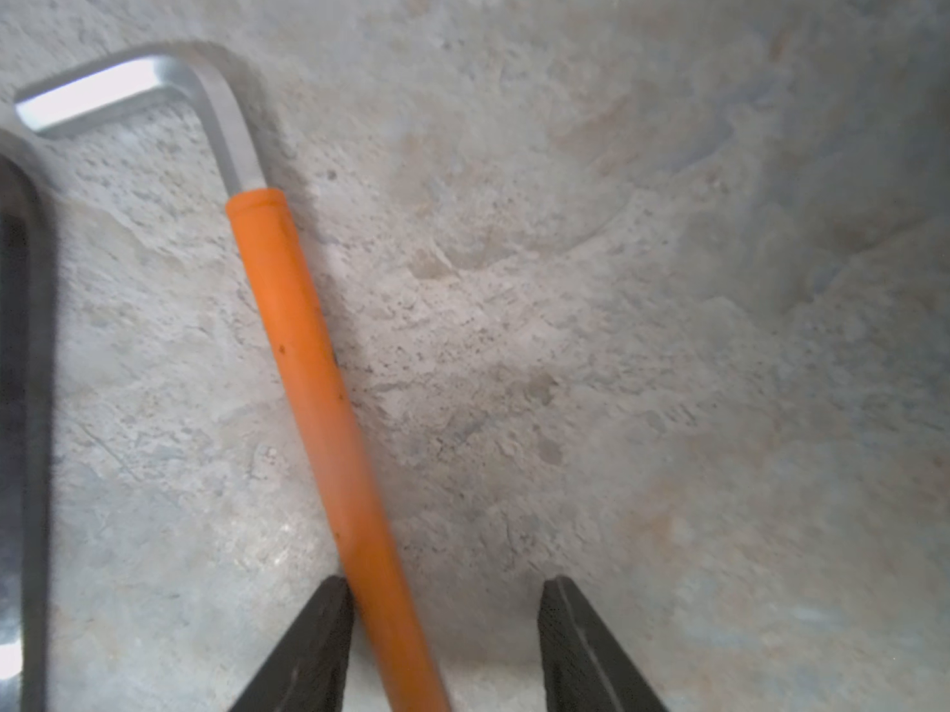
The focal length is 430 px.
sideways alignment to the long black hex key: left 91 millimeters
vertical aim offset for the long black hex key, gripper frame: up 19 millimeters
